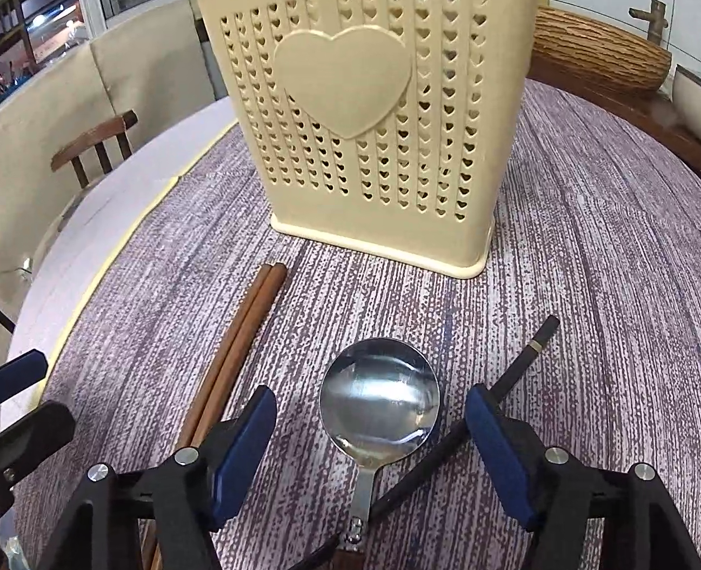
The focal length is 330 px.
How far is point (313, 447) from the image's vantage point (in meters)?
0.121

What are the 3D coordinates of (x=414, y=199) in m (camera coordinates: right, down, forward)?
(0.028, -0.039, 0.145)

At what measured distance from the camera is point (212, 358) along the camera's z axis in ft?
0.502

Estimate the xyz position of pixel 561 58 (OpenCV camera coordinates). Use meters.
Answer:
(0.401, -0.457, 0.440)

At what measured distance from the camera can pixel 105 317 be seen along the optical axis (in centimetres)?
18.1

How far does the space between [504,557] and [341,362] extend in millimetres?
102

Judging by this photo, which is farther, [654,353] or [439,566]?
[654,353]

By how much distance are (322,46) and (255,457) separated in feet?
0.470

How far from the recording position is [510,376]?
4.92 inches

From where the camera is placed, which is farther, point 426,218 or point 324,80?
point 426,218

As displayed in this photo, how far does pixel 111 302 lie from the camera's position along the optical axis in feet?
0.617

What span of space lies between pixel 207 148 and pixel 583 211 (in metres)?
0.352

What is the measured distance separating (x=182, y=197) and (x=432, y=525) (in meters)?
0.288

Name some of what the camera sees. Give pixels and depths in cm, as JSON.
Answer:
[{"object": "black chopstick", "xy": [509, 376], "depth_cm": 12.5}, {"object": "metal spoon", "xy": [380, 392], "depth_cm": 11.6}]

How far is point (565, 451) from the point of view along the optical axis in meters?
0.067

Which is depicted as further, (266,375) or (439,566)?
(266,375)

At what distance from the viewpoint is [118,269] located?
209 millimetres

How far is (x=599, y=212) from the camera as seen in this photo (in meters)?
0.190
